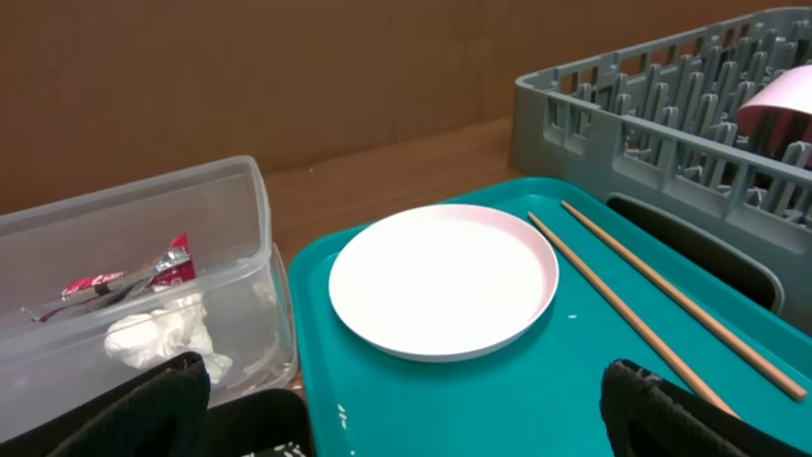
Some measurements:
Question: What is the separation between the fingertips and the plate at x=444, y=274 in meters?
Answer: The fingertips are 0.257m from the plate at x=444, y=274.

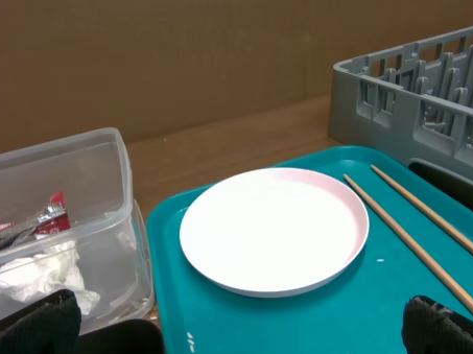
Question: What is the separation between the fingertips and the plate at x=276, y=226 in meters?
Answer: The fingertips are 0.256m from the plate at x=276, y=226.

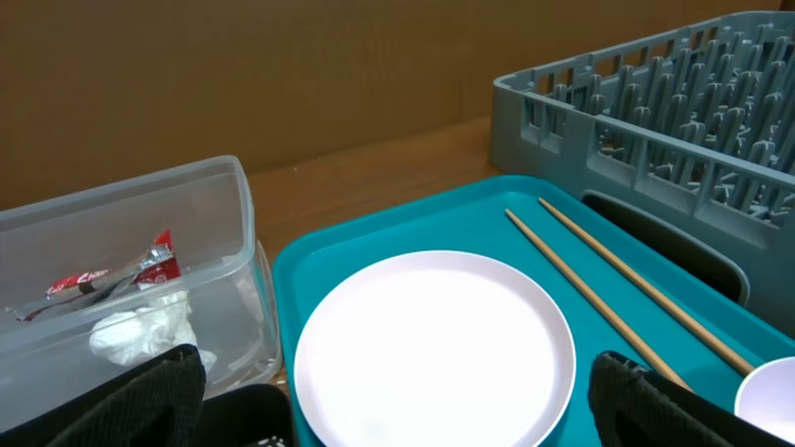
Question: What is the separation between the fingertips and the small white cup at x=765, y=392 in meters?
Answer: The fingertips are 0.221m from the small white cup at x=765, y=392.

